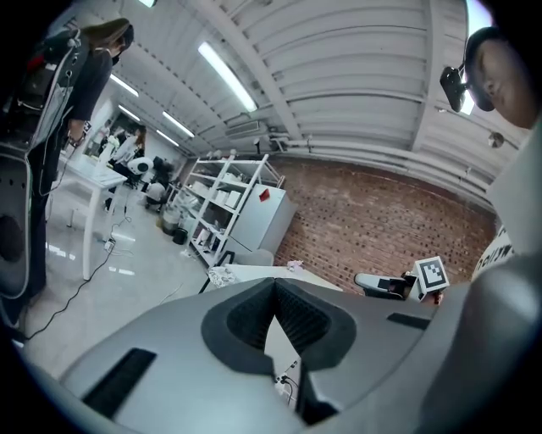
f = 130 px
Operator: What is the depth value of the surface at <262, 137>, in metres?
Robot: Approximately 2.33 m
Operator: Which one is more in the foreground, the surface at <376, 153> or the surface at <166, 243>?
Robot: The surface at <376, 153>
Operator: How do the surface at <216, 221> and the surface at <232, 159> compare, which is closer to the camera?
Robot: The surface at <216, 221>
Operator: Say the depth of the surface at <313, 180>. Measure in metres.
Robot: Approximately 2.11 m
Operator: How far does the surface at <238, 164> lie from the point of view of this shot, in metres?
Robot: Approximately 2.25 m
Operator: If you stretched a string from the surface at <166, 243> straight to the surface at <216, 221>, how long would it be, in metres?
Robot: Approximately 0.97 m
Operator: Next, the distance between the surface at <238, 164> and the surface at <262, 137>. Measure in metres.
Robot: Approximately 0.75 m
